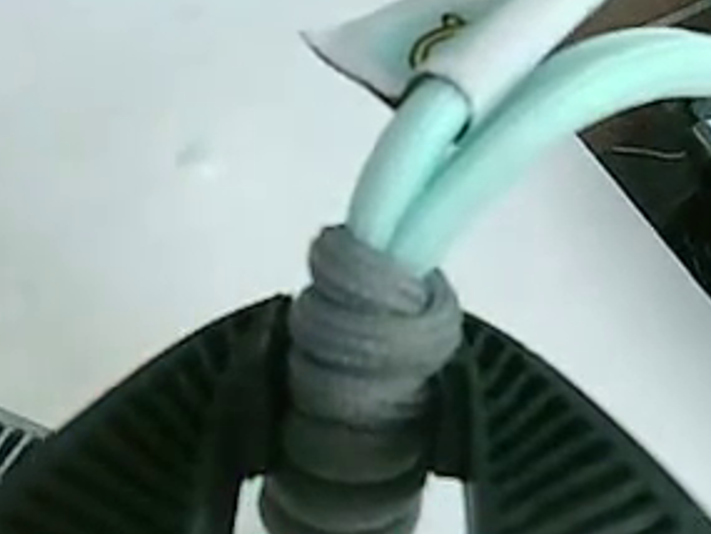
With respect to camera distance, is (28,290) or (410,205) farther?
(28,290)

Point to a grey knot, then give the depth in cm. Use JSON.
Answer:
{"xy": [357, 510], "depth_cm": 13.3}

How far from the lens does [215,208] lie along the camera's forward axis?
487 millimetres

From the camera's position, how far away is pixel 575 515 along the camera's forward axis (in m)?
0.101

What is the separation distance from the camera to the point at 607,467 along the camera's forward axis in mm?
107

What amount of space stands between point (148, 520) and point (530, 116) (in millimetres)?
58

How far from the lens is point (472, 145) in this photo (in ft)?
0.404

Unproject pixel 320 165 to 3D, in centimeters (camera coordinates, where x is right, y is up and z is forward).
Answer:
(-1.6, 4.7, 51.7)

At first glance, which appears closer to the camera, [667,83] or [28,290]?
[667,83]

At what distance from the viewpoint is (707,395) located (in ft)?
1.705

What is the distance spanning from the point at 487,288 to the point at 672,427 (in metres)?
0.101

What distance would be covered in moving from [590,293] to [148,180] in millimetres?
210

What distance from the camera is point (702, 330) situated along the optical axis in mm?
540

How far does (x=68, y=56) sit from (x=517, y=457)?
43.7 cm

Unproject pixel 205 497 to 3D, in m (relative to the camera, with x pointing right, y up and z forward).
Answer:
(-0.013, -0.020, 0.103)

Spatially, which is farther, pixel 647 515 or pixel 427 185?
pixel 427 185

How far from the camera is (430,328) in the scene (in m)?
0.125

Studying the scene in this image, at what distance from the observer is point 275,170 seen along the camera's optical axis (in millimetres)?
508
